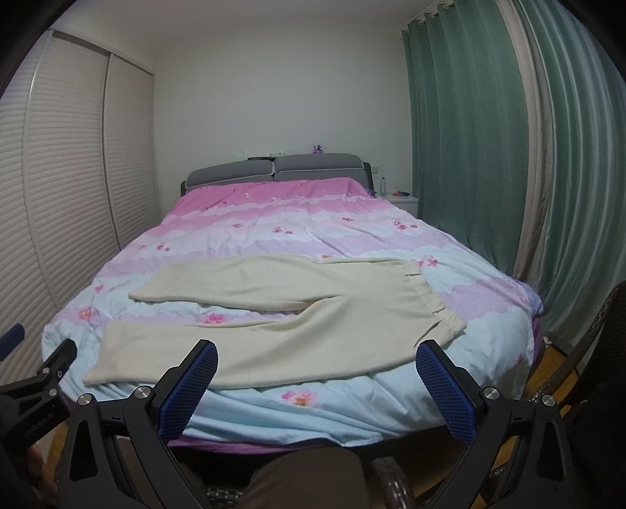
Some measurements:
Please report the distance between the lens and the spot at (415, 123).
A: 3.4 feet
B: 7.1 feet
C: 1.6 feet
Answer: B
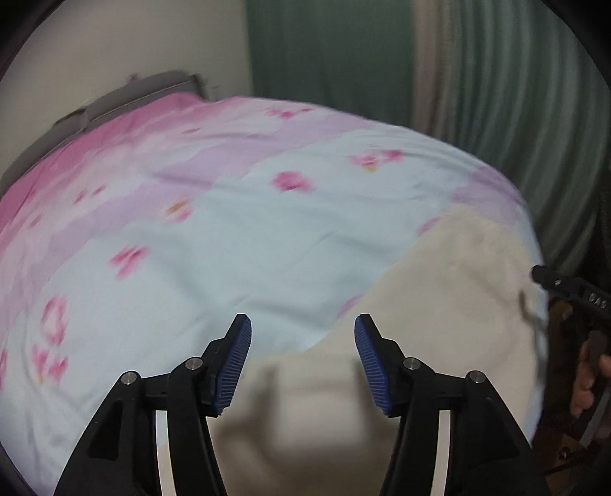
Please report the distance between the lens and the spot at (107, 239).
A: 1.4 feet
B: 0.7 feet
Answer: B
